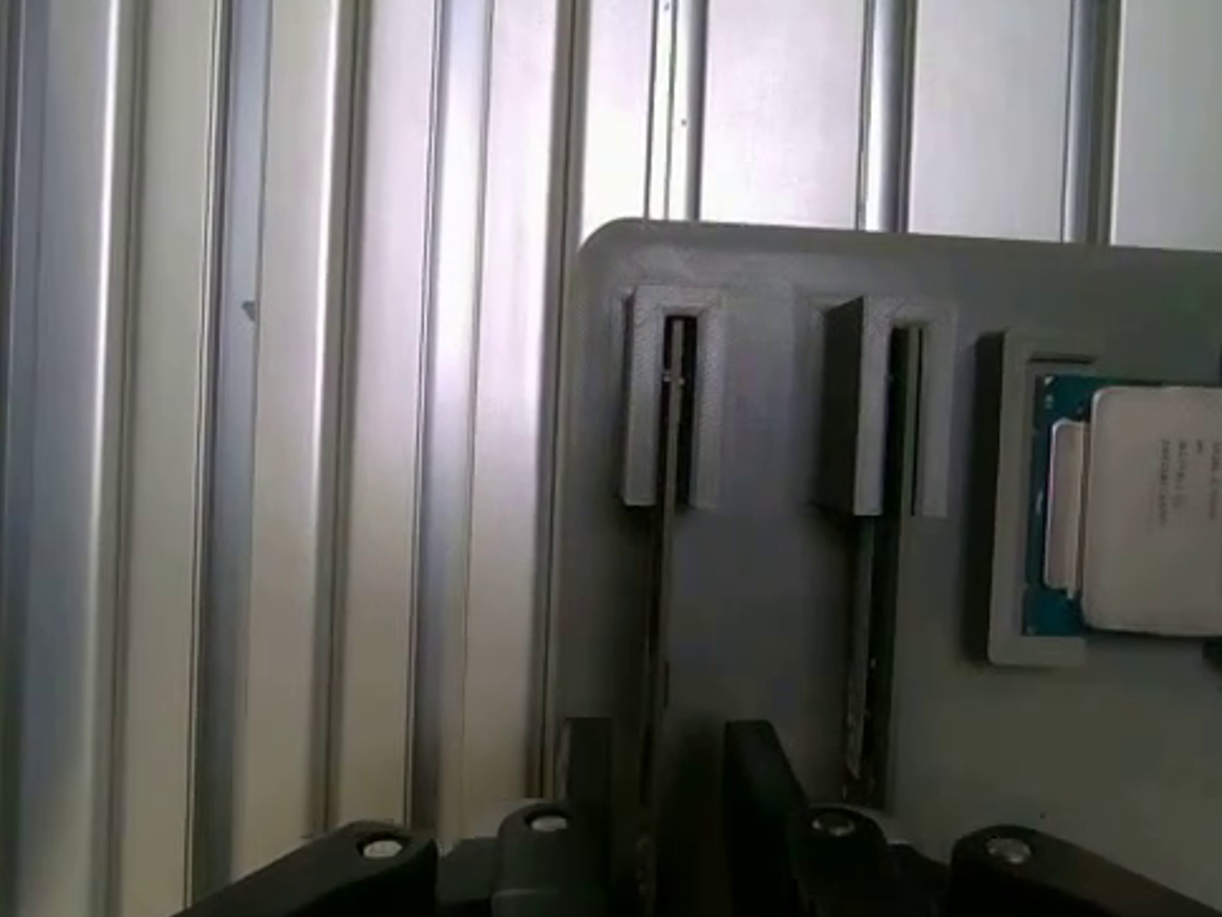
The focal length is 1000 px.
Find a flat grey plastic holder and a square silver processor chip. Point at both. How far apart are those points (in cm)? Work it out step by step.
Flat grey plastic holder: at (1099, 802), depth ≈ 18.1 cm
Square silver processor chip: at (1185, 506), depth ≈ 16.7 cm
Difference in the image plane ≈ 5.6 cm
Depth difference = 18.1 - 16.7 = 1.4 cm
Distance = √(difference in the image plane² + depth difference²) = √(5.6² + 1.4²) = 5.8 cm
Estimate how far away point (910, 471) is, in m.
0.155
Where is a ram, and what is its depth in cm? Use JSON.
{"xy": [665, 562], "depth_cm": 15.4}
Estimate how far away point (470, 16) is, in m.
0.186
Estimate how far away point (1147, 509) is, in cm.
16.7
